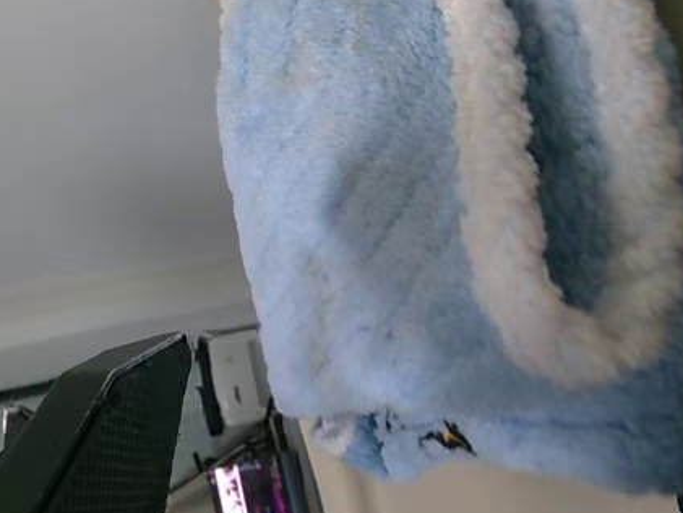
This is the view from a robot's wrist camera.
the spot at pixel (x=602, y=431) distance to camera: 0.075 m
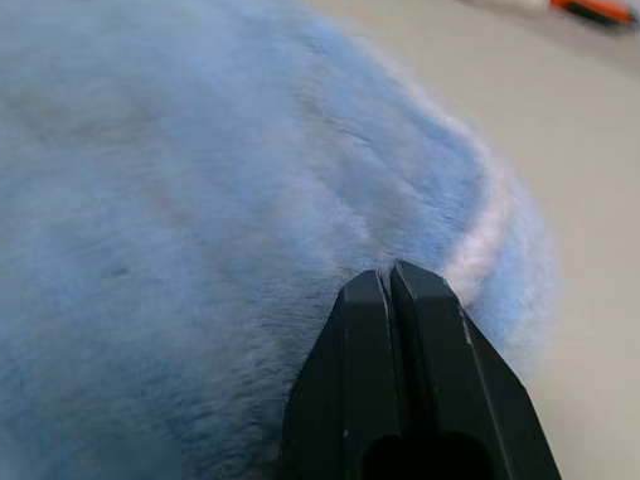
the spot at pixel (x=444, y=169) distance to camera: 0.123 m
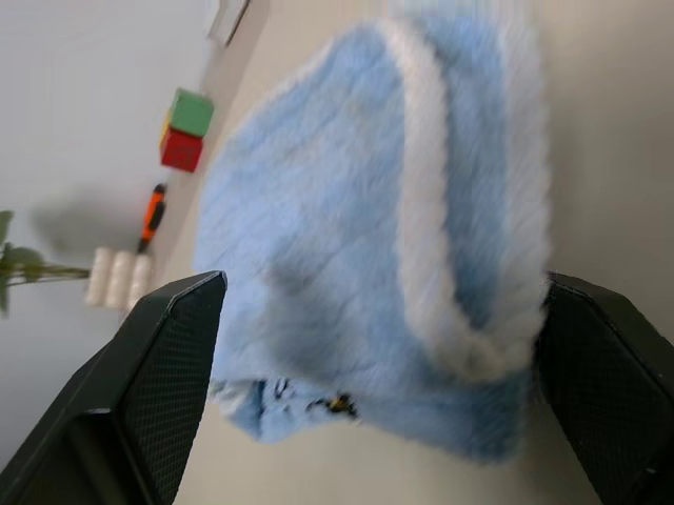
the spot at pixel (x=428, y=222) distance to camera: 0.073 m
